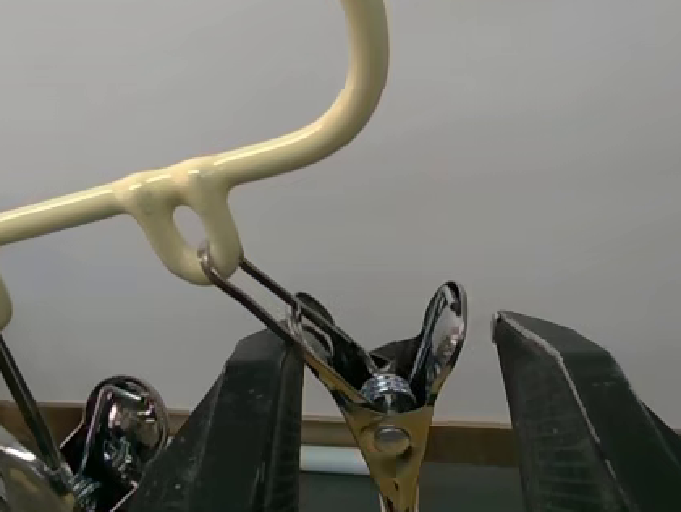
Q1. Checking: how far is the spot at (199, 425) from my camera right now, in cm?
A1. 7.3 cm

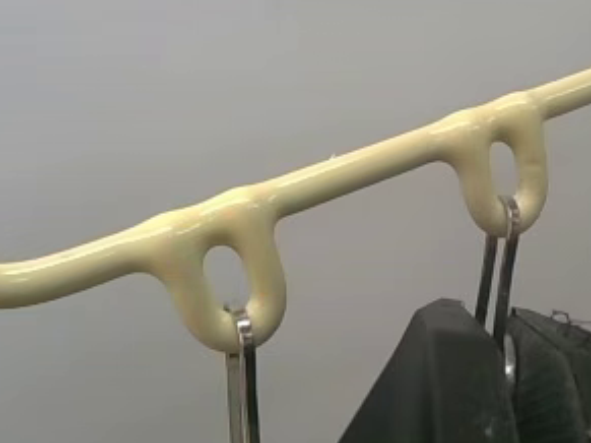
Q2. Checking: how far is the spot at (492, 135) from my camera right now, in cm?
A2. 11.6 cm

